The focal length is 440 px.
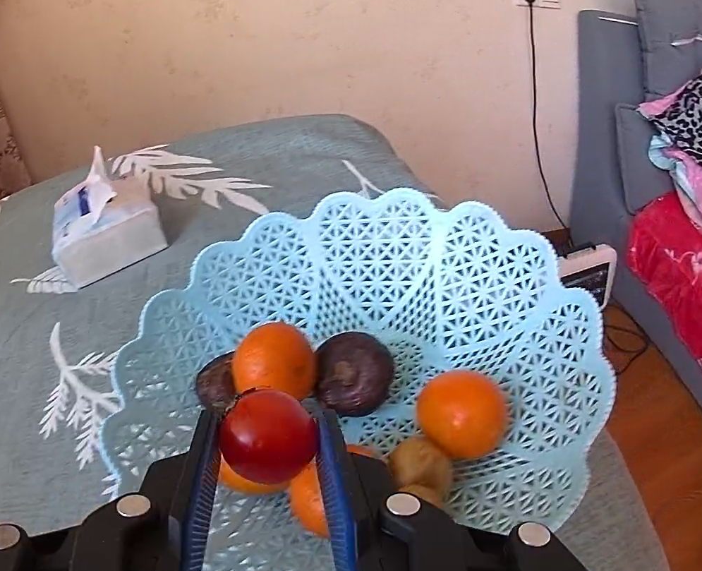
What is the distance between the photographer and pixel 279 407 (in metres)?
0.111

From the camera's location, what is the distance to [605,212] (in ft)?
4.120

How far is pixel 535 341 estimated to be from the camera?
0.613 feet

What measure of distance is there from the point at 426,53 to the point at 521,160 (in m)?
0.477

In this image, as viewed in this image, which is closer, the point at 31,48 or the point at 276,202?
the point at 276,202

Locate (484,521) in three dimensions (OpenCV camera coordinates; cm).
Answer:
(5.2, 8.2, 13.5)

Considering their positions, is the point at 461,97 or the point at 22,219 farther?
the point at 461,97

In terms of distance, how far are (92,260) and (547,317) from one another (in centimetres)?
32.6

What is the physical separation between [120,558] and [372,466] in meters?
0.058

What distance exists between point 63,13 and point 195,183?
863 millimetres

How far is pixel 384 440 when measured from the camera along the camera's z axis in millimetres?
190

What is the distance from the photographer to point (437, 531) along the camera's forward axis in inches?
2.73

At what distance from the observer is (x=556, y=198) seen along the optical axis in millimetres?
1427

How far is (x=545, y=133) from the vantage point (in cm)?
127.3

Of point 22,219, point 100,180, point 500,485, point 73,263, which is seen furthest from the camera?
point 22,219

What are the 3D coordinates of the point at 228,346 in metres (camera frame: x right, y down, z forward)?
(-0.067, 0.033, 0.231)

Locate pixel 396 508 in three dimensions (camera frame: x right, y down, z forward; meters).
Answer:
(0.010, 0.042, 0.075)

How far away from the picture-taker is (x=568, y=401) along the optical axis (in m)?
0.152

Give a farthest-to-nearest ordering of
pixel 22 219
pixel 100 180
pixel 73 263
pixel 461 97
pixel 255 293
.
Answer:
pixel 461 97, pixel 22 219, pixel 100 180, pixel 73 263, pixel 255 293

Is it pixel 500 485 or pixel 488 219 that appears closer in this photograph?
pixel 500 485

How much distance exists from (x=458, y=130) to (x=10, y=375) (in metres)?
1.251

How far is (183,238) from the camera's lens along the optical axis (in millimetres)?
350

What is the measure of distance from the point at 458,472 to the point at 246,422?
4.17 inches
